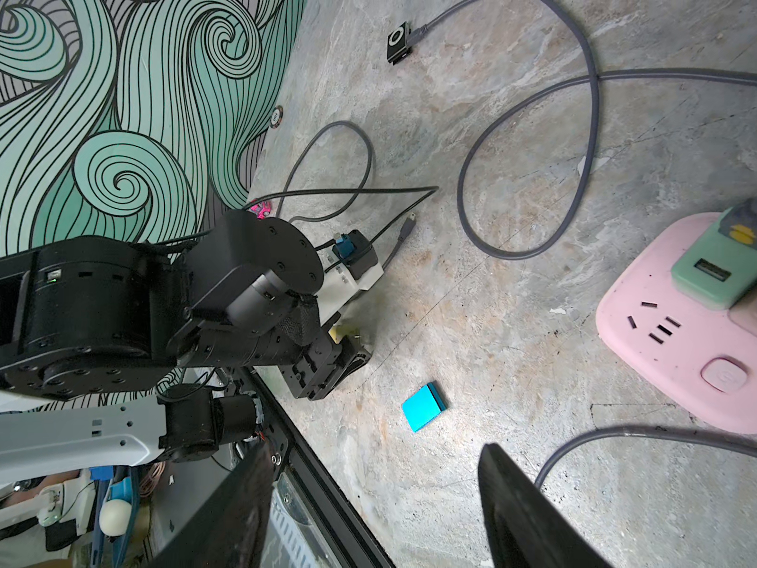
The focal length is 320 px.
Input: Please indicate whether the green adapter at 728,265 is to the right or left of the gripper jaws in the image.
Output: right
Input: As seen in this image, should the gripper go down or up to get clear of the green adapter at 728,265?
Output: down
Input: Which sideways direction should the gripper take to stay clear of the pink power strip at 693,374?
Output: left
